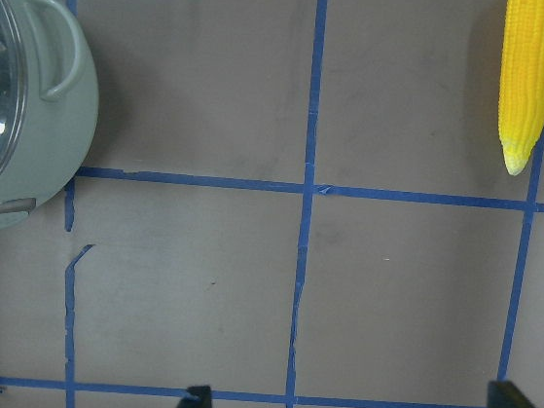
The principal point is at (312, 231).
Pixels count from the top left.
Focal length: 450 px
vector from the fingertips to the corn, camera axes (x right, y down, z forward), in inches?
[7.4, -9.9, 9.7]
